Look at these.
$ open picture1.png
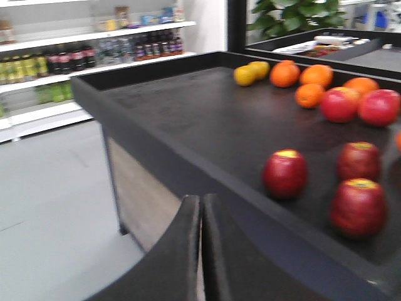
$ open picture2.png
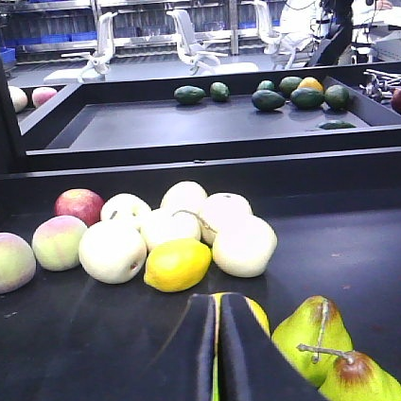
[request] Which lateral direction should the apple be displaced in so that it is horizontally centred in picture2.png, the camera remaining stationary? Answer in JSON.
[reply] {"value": "right"}
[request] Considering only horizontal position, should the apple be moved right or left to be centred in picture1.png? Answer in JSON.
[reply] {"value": "left"}
